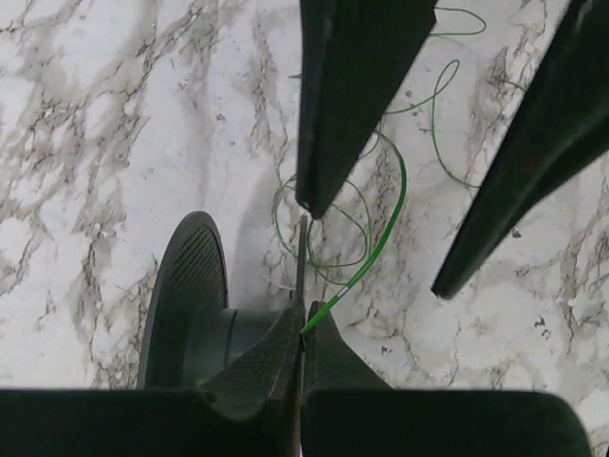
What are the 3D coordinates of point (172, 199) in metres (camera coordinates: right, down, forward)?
(-0.112, -0.024, 0.405)

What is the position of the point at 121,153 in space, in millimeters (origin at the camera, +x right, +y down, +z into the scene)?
(-157, -64, 411)

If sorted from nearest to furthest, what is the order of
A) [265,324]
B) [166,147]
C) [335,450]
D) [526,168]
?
[335,450], [526,168], [265,324], [166,147]

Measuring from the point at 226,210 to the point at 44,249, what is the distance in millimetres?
157

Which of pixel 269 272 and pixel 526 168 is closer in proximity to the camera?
pixel 526 168

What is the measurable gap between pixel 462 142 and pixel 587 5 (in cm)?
36.2

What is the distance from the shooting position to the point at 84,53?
0.42 meters

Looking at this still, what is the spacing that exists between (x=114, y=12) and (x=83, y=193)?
0.540 feet

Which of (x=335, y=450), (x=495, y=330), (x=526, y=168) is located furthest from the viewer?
(x=495, y=330)

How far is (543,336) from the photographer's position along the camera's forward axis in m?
0.38

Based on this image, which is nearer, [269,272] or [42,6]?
[269,272]

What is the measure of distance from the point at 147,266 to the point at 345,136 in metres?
0.33

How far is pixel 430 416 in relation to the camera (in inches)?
1.23

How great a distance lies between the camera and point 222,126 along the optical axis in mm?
413

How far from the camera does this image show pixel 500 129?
16.15 inches

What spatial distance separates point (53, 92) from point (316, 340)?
1.341ft

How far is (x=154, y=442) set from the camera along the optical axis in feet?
0.10

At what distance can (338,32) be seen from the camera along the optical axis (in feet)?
0.29

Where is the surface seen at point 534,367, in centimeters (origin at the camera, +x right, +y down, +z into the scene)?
(19.8, 11.9, 38.1)

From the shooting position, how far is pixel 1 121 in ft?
1.37

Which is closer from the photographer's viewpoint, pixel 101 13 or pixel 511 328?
pixel 511 328

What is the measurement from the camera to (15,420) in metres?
0.03

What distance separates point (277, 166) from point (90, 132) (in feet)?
0.54
